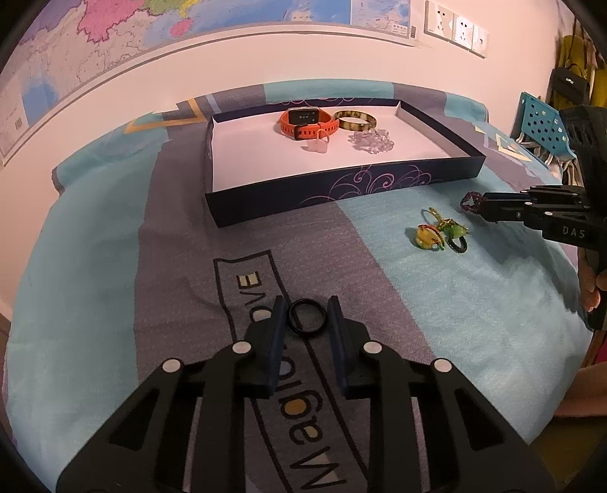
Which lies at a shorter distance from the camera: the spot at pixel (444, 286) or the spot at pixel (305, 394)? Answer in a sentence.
Of the spot at pixel (444, 286) and the spot at pixel (305, 394), the camera is closer to the spot at pixel (305, 394).

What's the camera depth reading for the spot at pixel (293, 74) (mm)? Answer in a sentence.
From the look of it, the spot at pixel (293, 74) is 319 mm from the camera.

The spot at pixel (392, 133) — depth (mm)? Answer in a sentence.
The spot at pixel (392, 133) has a depth from the camera of 278 mm.

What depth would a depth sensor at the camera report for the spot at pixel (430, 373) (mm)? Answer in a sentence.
The z-distance from the camera to the spot at pixel (430, 373) is 64 mm.

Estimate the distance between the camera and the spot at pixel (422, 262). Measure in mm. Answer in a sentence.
The z-distance from the camera to the spot at pixel (422, 262) is 148 mm.

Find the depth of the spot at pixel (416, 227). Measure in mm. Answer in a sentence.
From the lens, the spot at pixel (416, 227) is about 169 mm away.

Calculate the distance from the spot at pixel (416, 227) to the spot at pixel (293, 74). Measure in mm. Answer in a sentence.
The spot at pixel (416, 227) and the spot at pixel (293, 74) sit about 331 mm from each other.

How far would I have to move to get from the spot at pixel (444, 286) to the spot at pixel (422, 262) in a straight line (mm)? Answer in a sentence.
As the crow flies, the spot at pixel (444, 286) to the spot at pixel (422, 262) is 23 mm.

